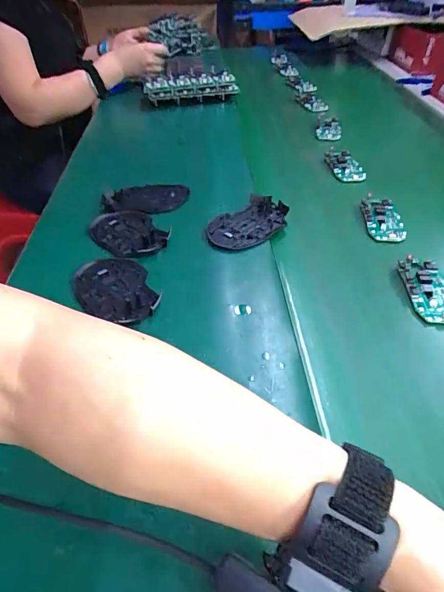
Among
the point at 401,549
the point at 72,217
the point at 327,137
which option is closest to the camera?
the point at 401,549

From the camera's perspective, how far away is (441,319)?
14.93 inches

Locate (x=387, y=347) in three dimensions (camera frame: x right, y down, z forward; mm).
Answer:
(154, 48, 372)

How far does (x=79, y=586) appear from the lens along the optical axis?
231 mm

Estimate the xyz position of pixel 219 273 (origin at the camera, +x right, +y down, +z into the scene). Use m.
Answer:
(-0.003, -0.024, 0.437)

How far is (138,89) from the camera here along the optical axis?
2.793 ft

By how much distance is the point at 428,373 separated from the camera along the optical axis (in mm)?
342

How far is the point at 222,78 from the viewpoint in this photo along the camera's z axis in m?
0.810

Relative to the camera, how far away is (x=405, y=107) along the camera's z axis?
0.756 meters

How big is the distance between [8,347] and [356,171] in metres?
0.552

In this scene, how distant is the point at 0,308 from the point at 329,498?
0.170 meters

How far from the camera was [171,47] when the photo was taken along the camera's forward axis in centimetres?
110.6

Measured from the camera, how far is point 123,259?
1.477ft

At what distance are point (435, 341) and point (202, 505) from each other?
28.0cm

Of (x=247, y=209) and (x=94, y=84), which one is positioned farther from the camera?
(x=94, y=84)

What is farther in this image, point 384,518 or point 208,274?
point 208,274

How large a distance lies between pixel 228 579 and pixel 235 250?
328mm

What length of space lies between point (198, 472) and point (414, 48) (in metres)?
1.109

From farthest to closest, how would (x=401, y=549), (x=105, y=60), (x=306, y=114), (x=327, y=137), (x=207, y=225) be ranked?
(x=105, y=60) → (x=306, y=114) → (x=327, y=137) → (x=207, y=225) → (x=401, y=549)

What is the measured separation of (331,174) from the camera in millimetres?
598

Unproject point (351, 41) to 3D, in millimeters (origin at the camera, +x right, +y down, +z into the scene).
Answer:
(356, -699, 1096)

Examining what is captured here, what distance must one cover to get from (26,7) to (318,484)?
1278 millimetres

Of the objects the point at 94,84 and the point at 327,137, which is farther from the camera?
the point at 94,84
